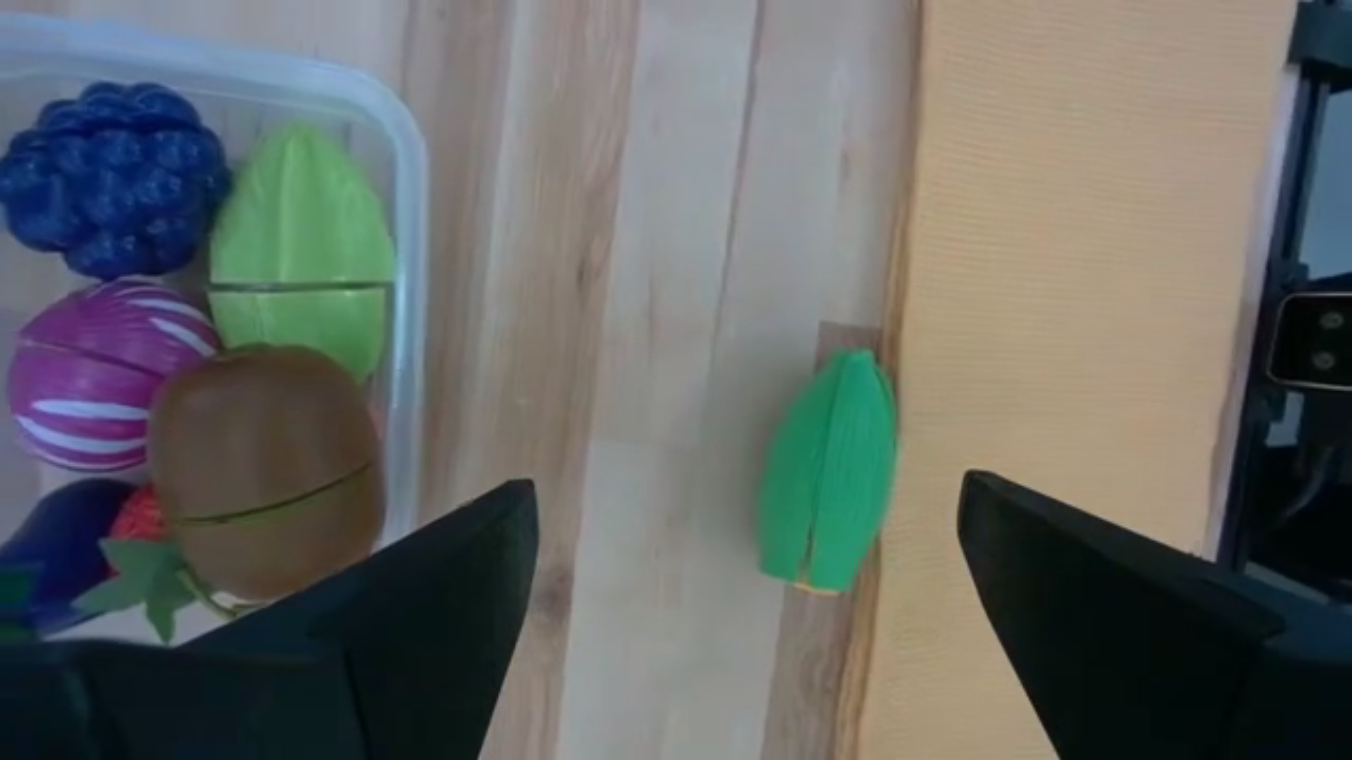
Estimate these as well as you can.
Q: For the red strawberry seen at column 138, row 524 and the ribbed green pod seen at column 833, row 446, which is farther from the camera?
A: the ribbed green pod
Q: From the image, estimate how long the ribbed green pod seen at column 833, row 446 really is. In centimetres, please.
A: approx. 9 centimetres
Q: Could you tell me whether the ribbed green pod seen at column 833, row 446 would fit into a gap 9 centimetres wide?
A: yes
